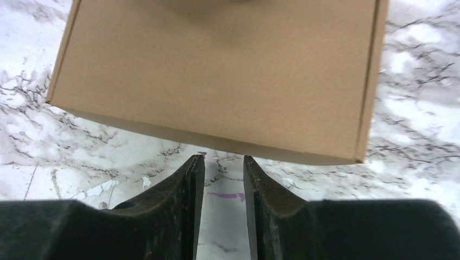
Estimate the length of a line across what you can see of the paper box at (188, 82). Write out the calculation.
Real size ≈ 20.1 cm
Opposite edges: (51, 82), (376, 82)
Size in the image = 376 - 51 = 325 px
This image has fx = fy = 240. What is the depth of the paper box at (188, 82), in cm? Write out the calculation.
Depth = focal length · real size / size in the image = 240 · 20.1 / 325 = 14.8 cm
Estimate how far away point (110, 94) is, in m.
0.15
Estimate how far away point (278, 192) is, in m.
0.09
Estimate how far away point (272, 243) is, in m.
0.06
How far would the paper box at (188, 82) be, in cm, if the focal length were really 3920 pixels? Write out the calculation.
Depth = focal length · real size / size in the image = 3920 · 20.1 / 325 = 242.4 cm
